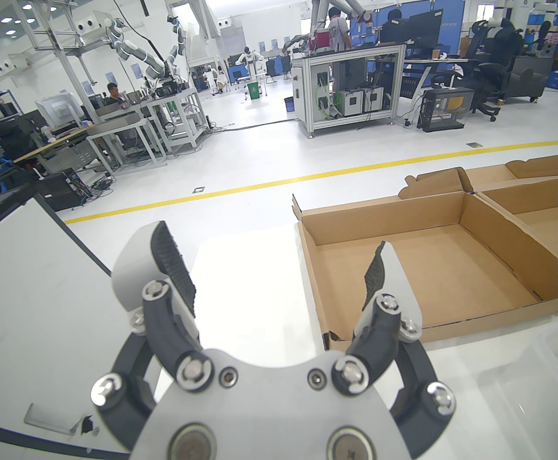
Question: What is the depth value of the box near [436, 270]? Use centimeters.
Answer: 32.5 centimeters

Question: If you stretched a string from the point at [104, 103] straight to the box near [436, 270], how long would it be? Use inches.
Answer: 203.8 inches

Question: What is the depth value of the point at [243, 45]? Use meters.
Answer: 5.628 meters

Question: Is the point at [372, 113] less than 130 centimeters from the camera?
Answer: No

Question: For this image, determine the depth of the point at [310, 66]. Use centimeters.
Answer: 240.1 centimeters

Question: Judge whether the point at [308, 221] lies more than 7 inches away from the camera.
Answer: Yes

